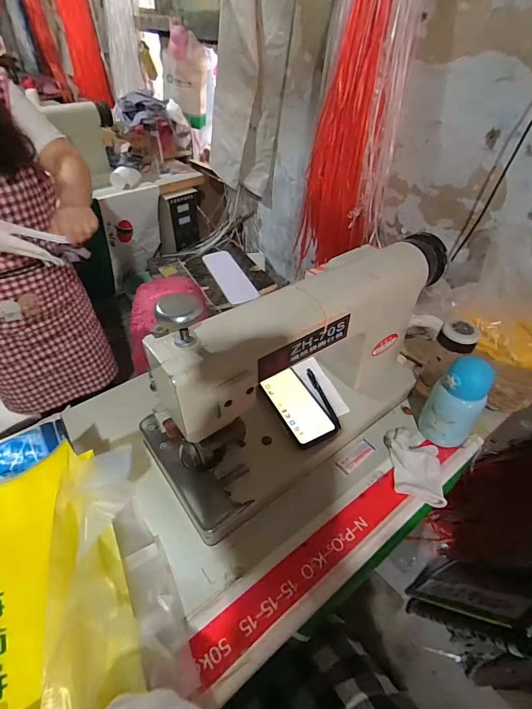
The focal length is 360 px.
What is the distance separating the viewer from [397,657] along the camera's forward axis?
0.996m

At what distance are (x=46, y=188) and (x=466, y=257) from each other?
113.5 centimetres

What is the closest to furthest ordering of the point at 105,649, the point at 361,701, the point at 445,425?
the point at 105,649, the point at 361,701, the point at 445,425

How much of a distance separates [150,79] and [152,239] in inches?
42.71

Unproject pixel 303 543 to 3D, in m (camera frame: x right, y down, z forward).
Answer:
(0.057, 0.288, 0.548)

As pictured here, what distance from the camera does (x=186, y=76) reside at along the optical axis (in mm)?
1702

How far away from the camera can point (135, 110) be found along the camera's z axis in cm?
171.3

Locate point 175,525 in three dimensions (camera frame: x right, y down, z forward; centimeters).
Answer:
(-14.3, 27.1, 56.6)

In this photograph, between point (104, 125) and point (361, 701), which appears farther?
point (104, 125)

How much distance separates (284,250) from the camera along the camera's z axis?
1694 millimetres

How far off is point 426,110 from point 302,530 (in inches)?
41.87

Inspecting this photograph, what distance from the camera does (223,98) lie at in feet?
4.720

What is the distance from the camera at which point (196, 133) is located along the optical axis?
218.8 cm

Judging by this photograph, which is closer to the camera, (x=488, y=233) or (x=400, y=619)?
(x=488, y=233)

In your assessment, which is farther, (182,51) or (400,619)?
(182,51)

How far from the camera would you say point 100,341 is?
1.183m

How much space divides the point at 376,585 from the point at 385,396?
0.749m

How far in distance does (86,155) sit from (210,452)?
5.428 feet

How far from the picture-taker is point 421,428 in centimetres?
68.8

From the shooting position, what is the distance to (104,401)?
29.10 inches

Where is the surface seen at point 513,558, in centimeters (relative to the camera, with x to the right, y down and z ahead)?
(68.4, 56.4, 100.5)

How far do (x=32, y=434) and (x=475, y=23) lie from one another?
4.116ft

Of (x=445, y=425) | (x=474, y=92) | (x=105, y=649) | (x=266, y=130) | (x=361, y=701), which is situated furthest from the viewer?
(x=266, y=130)
